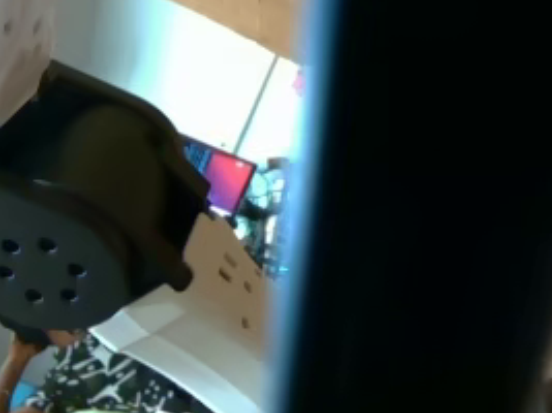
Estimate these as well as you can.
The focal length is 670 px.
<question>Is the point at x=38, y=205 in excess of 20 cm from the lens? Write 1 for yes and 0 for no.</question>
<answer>1</answer>
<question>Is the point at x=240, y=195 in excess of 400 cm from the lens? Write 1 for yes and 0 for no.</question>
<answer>0</answer>
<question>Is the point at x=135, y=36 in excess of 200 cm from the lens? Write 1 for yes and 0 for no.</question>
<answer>1</answer>
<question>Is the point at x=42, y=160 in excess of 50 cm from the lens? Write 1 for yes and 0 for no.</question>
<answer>0</answer>
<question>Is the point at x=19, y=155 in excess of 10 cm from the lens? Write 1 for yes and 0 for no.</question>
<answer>1</answer>
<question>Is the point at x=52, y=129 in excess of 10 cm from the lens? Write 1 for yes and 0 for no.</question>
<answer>1</answer>
